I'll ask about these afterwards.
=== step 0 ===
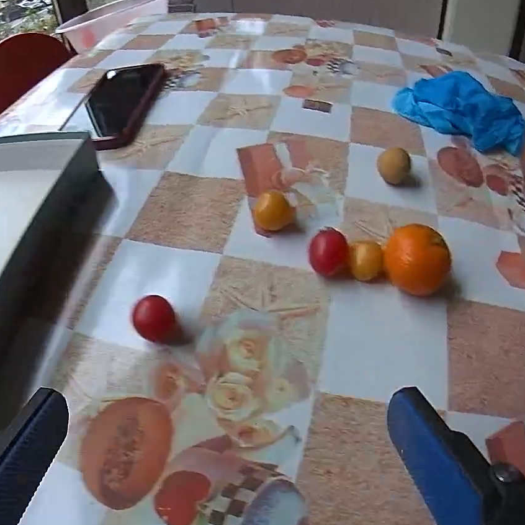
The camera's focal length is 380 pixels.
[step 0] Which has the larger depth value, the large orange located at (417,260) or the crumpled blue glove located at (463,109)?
Given the large orange located at (417,260) and the crumpled blue glove located at (463,109), the farther one from the lens is the crumpled blue glove.

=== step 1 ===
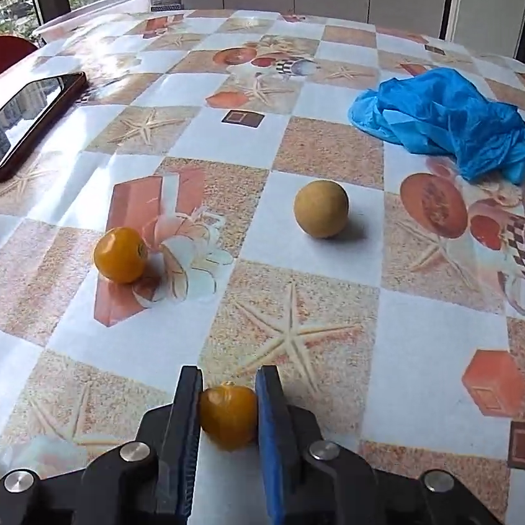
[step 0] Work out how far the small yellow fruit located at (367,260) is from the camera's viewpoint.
Looking through the camera, the small yellow fruit located at (367,260) is about 7.3 inches away.

